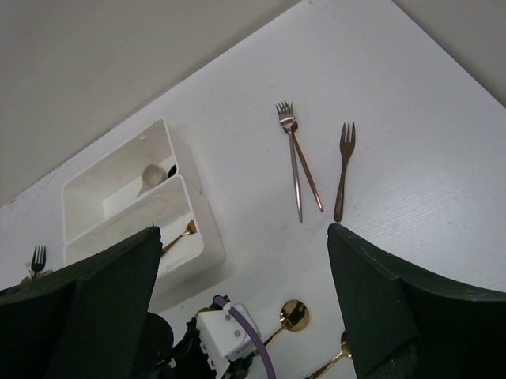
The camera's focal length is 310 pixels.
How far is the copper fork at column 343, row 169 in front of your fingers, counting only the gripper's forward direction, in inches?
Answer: 10.0 inches
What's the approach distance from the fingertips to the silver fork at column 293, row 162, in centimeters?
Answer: 29.5 centimeters
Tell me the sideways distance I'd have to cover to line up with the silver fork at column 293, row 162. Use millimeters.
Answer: Right: 73 millimeters
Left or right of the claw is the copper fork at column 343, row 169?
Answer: Right
